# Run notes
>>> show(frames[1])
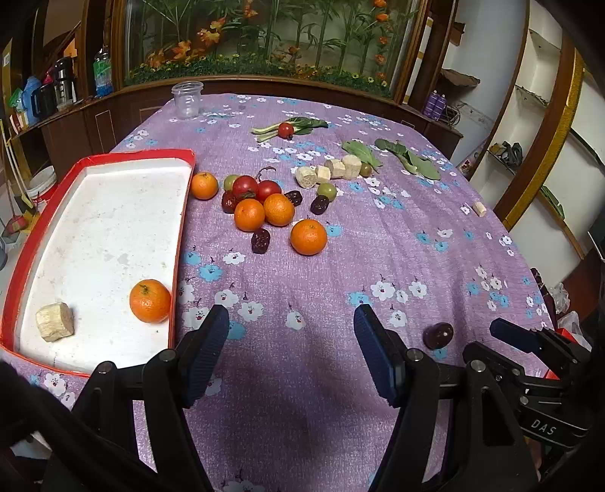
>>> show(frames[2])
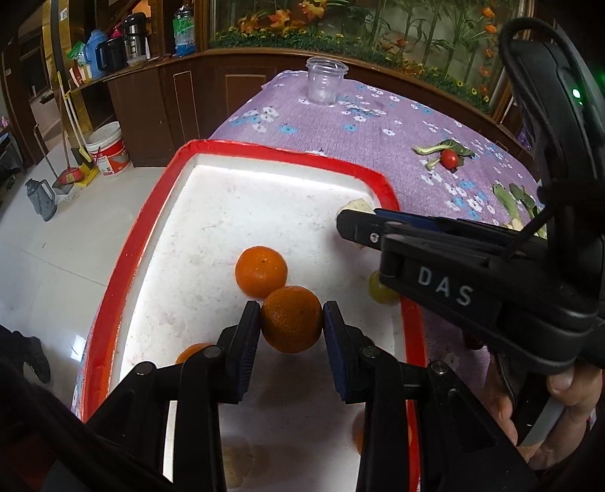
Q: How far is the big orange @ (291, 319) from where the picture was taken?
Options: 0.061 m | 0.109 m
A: 0.109 m
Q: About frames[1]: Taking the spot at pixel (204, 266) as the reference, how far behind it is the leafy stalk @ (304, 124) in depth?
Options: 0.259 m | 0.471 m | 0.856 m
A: 0.259 m
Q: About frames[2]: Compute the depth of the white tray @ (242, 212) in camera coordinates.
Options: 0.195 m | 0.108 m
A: 0.195 m
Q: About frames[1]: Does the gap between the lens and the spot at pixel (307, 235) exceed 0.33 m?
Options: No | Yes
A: No
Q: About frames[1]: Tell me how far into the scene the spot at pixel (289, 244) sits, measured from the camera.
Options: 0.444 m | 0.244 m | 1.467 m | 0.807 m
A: 0.244 m
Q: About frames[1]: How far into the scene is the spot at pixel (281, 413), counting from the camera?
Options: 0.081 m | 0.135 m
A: 0.135 m
